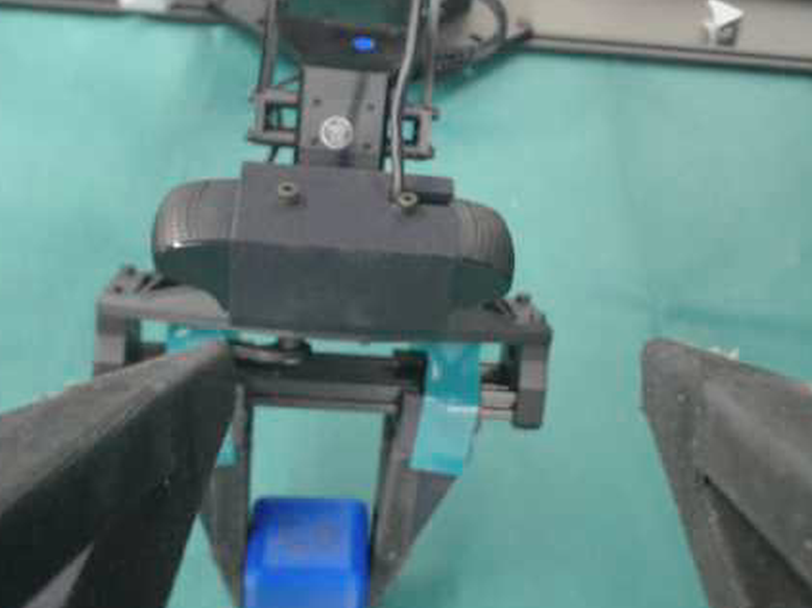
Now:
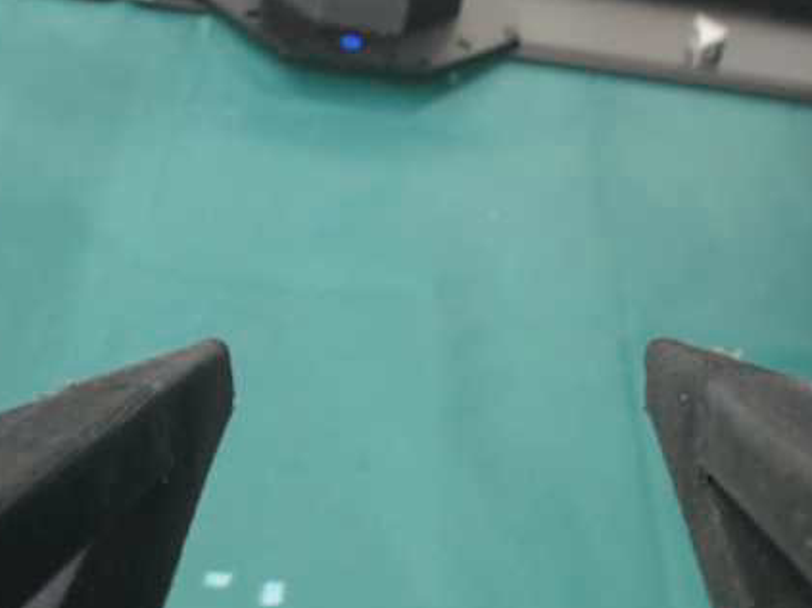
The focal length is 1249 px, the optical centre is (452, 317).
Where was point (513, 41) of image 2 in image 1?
[527, 32]
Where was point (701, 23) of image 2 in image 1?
[717, 5]
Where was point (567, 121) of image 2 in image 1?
[585, 107]
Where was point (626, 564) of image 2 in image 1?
[666, 540]
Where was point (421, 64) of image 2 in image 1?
[435, 60]
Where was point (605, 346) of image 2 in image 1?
[634, 325]
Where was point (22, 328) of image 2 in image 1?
[47, 337]
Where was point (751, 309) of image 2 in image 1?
[781, 282]
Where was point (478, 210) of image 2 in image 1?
[499, 198]
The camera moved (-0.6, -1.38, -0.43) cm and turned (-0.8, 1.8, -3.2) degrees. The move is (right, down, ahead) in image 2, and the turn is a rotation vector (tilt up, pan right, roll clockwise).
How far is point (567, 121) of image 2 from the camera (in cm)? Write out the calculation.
Match in image 1: (585, 107)
Lens distortion: small
Without the rotation = (585, 107) rotated by (0.8, -1.8, 3.2) degrees = (558, 96)
Disparity in y = 96 − 121 = -25 px
Pixels from centre = 96 − 317 = -221 px
Depth = (focal length × move down − pixels from centre × move ahead) ÷ disparity = (1249 × (-1.38) − (-221) × (-0.43)) ÷ (-25) = (-1723.62 − 95.03) ÷ (-25) = -1818.65 ÷ (-25) = 72.7 cm
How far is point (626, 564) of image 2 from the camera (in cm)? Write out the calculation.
Match in image 1: (666, 540)
Lens distortion: small
Without the rotation = (666, 540) rotated by (0.8, -1.8, 3.2) degrees = (613, 531)
Disparity in y = 531 − 564 = -33 px
Pixels from centre = 531 − 317 = 214 px
Depth = (focal length × move down − pixels from centre × move ahead) ÷ disparity = (1249 × (-1.38) − 214 × (-0.43)) ÷ (-33) = (-1723.62 − (-92.02)) ÷ (-33) = -1631.6 ÷ (-33) = 49.4 cm
